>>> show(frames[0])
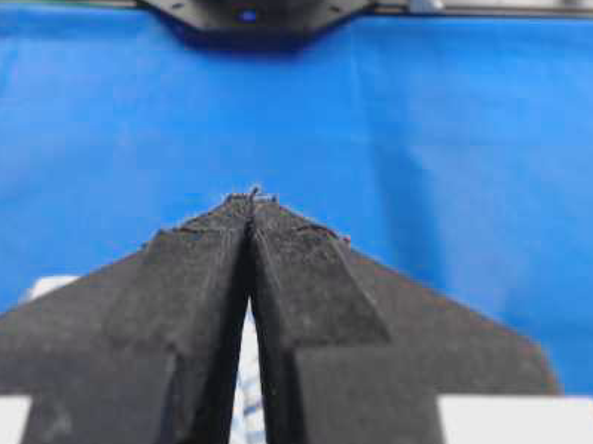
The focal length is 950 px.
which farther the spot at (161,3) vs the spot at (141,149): the spot at (161,3)
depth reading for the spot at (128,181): 625 millimeters
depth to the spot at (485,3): 874 millimeters
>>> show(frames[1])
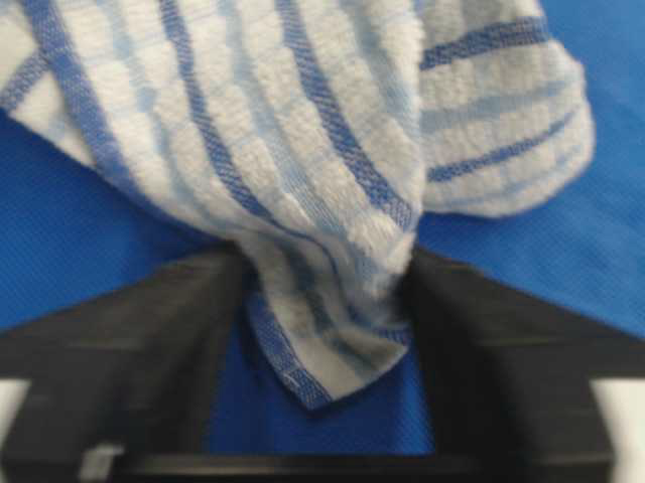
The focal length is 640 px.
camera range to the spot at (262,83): 130 millimeters
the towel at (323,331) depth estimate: 144 millimeters
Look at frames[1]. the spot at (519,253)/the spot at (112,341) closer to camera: the spot at (112,341)
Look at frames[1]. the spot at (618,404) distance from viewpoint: 83 millimeters
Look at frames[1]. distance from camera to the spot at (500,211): 151 millimeters
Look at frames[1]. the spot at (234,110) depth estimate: 129 millimeters
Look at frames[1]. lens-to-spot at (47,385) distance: 90 millimeters
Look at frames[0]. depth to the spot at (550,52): 806 millimeters
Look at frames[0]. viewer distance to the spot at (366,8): 822 millimeters
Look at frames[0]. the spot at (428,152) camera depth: 675 millimeters
